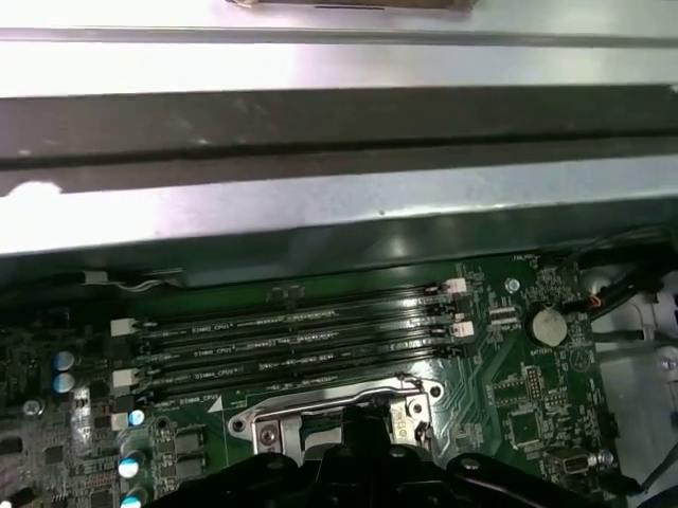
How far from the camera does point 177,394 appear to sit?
186mm

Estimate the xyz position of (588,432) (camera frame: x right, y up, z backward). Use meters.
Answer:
(0.133, -0.092, -0.220)

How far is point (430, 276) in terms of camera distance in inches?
8.45

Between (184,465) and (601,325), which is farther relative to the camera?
(601,325)

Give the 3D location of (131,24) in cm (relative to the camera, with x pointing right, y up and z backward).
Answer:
(-11.2, 12.8, -22.6)

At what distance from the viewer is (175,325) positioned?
189mm

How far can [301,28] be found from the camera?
0.247 metres

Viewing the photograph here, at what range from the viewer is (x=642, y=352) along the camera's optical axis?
0.819 ft

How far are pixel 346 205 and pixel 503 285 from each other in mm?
191

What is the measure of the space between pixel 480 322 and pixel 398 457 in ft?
0.393

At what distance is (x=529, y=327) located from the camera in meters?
0.219

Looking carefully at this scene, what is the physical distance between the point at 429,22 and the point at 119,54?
18.4 cm

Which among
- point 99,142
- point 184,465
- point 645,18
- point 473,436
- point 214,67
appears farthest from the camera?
point 645,18

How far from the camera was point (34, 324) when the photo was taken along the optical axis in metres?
0.180

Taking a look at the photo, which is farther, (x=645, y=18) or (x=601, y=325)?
(x=645, y=18)

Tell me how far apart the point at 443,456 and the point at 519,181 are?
17.9 cm

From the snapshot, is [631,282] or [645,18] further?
[645,18]

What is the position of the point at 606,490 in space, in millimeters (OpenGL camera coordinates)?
(139, -120, -215)

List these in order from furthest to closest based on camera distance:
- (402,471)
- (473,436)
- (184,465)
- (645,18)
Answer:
1. (645,18)
2. (473,436)
3. (184,465)
4. (402,471)

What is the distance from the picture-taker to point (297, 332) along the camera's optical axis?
0.199 meters

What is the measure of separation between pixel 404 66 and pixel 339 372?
0.606 feet

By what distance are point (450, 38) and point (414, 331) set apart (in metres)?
0.188

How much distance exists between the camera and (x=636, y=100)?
0.214 feet
